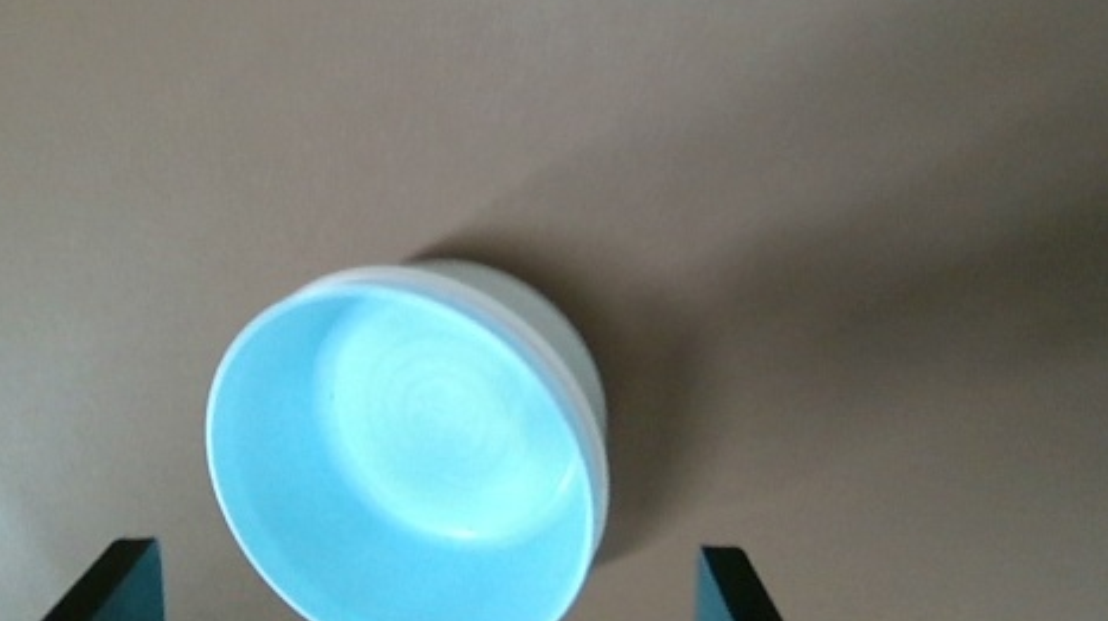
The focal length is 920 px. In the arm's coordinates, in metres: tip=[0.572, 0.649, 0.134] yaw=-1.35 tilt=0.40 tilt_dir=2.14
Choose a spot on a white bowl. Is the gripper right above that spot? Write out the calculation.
White bowl: pixel (568, 373)
Where the gripper would land: (618, 321)
Error right in the image ≈ -0.003 m
Error up in the image ≈ -0.001 m
Image right, in the arm's axes = (cos(yaw), sin(yaw)) = (cos(-1.35), sin(-1.35)) = (0.219, -0.976)
Image up, in the arm's axes = (-sin(yaw), cos(yaw)) = (0.976, 0.219)
Move = error right × image right + error up × image up = -0.003 × (0.219, -0.976) + (-0.001) × (0.976, 0.219) = (-0.002, 0.003) m
New position = tip + move = (0.572, 0.649) + (-0.002, 0.003) = (0.570, 0.652) m
Length of the move = √((-0.002)² + 0.003²) = 0.004 m
Lined up (within 0.02 m)? 0.004 < 0.02, so yes
